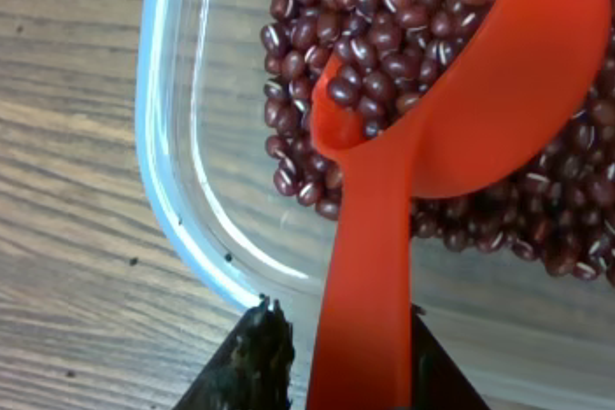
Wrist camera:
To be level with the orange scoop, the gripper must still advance 3 cm.
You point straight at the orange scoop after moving 3 cm to the right and 3 cm up.
